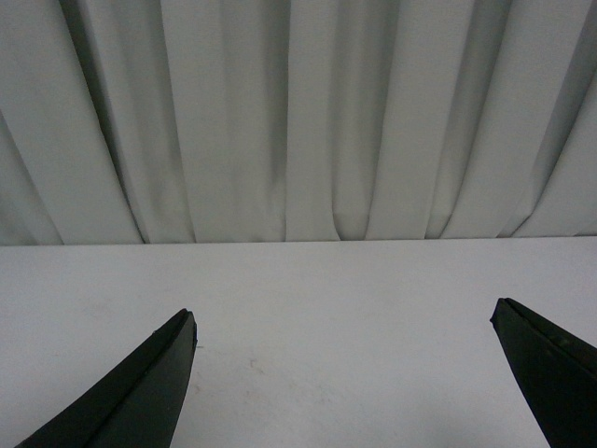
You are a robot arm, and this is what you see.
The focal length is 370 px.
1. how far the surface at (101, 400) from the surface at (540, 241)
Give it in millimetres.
679 millimetres
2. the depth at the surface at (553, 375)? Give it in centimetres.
7.9 centimetres
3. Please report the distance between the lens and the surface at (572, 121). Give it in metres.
0.493 metres
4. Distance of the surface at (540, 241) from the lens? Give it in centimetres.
59.5 centimetres
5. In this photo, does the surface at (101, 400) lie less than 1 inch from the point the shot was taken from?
nope
